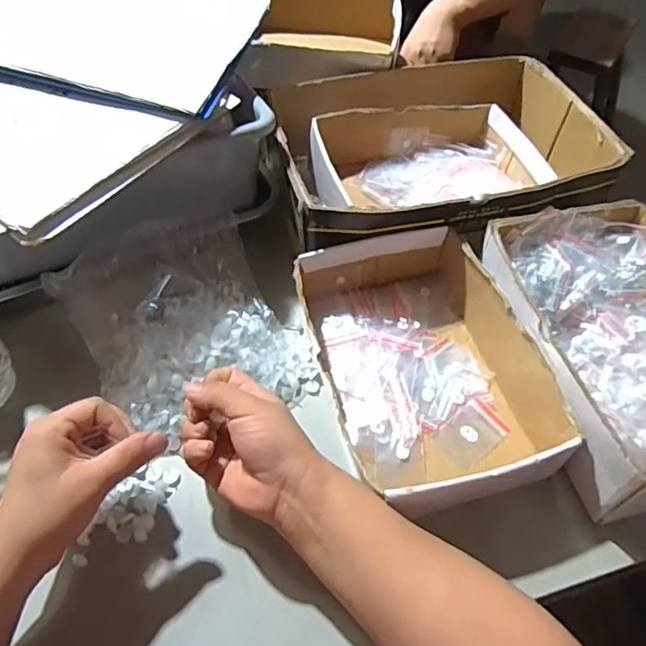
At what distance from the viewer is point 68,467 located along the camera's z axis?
0.354m

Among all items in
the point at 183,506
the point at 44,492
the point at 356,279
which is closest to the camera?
the point at 44,492

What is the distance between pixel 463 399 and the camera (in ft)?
1.626

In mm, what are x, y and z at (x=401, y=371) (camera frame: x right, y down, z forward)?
(72, 44, 509)

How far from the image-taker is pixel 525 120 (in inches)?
27.06

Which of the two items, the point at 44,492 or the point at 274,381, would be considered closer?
the point at 44,492

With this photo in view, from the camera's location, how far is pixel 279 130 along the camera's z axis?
561 millimetres

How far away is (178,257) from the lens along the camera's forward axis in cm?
49.8

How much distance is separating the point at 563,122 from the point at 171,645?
0.636 m

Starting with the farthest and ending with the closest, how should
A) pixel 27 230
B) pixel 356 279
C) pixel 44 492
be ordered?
pixel 356 279 → pixel 27 230 → pixel 44 492

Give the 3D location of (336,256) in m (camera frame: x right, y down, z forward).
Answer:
(0.013, -0.065, 0.526)

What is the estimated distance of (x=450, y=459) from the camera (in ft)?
1.538

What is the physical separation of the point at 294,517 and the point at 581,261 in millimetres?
350

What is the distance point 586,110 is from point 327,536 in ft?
1.693

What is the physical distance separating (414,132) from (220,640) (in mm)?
566

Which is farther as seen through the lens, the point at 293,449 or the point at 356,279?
the point at 356,279

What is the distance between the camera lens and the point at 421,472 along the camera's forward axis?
460mm

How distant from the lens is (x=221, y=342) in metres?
0.500

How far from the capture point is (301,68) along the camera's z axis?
26.60 inches

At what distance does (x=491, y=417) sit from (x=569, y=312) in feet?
0.398

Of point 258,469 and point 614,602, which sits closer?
point 258,469

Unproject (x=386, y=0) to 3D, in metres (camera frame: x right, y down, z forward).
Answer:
(0.085, -0.436, 0.709)

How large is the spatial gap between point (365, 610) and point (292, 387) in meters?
0.196
